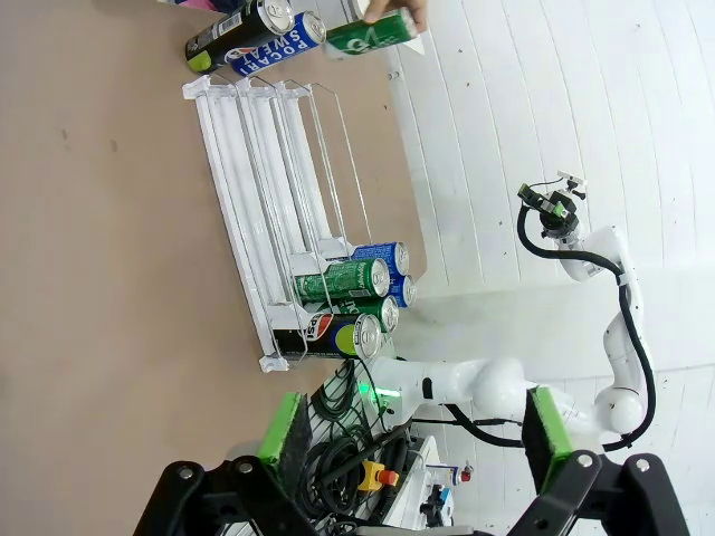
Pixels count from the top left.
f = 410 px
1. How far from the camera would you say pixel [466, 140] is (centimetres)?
180.5 cm
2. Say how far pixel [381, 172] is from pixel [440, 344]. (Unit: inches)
56.6 in
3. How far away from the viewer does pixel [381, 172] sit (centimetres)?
89.6 cm
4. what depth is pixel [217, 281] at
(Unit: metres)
0.465 m
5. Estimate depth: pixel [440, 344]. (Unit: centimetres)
213.3 cm
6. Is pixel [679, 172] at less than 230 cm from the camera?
Yes
